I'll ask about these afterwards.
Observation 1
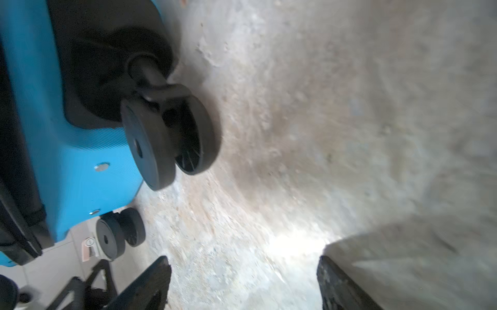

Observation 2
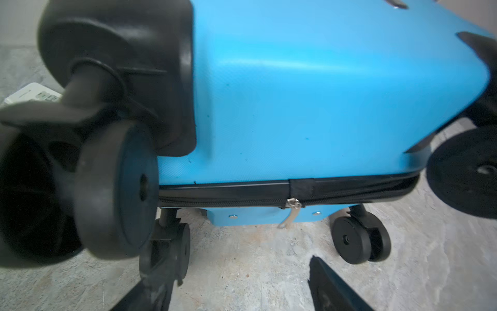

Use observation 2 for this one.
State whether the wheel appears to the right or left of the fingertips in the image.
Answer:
Right
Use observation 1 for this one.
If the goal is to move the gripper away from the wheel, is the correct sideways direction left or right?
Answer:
Right
